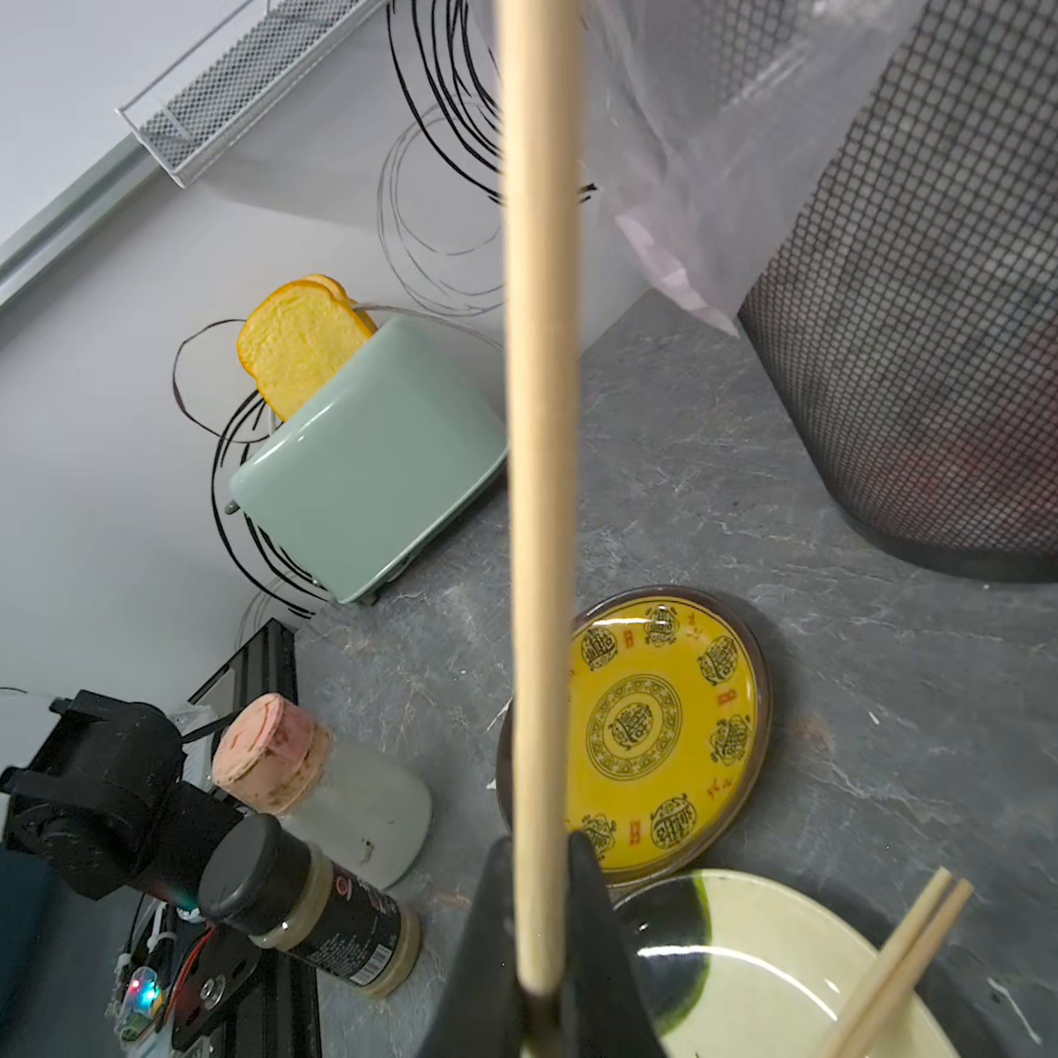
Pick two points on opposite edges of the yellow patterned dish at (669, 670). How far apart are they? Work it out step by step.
True size ≈ 13.4 cm
Edges: (666, 873), (672, 587)
Apparent size = √((672 - 666)² + (873 - 587)²) = 286 px
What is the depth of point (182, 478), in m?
0.621
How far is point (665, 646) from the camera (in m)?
0.320
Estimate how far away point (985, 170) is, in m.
0.146
